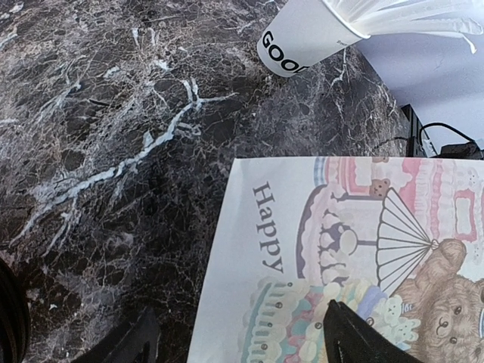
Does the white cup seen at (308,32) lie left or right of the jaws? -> Right!
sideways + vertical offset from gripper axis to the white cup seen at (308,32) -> Right: 6.5 cm / up: 13.1 cm.
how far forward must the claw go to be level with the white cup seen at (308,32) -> 19.0 cm.
